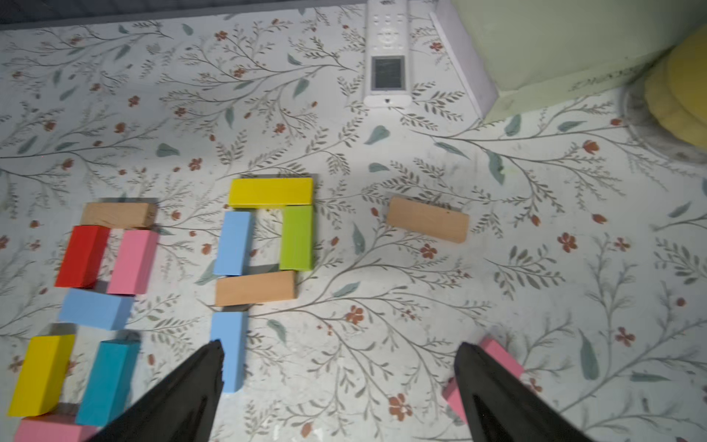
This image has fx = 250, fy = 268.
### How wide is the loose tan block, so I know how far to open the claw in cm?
2.8

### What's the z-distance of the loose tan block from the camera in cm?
23.9

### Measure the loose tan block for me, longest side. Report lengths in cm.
7.7

